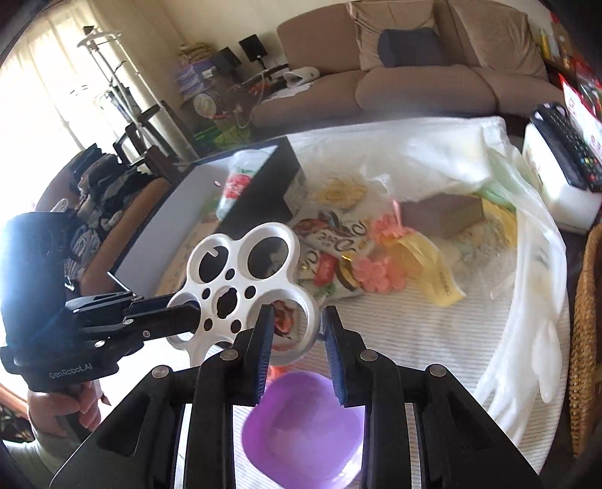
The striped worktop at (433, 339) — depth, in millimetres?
The depth is 191 mm.
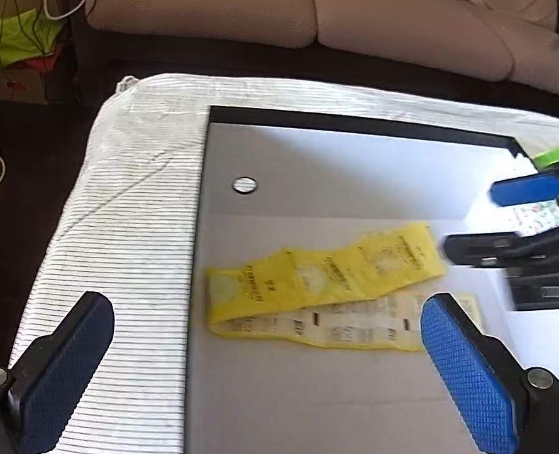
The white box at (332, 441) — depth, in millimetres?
The depth is 221 mm.
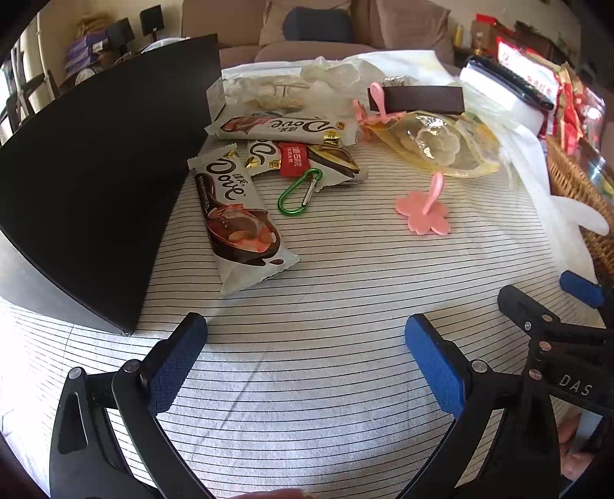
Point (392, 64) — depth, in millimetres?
The depth is 225 mm.
